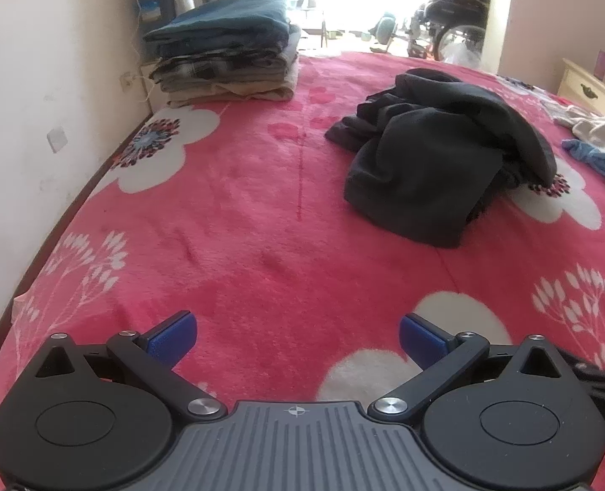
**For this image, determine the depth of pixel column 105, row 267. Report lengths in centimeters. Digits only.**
25.3

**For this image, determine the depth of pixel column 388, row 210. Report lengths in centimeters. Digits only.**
29.0

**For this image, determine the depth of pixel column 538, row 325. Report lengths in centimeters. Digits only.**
22.4

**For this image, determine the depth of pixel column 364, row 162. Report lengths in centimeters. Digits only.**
32.0

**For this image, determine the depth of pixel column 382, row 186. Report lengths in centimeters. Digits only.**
29.9

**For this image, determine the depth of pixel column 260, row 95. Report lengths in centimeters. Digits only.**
45.2

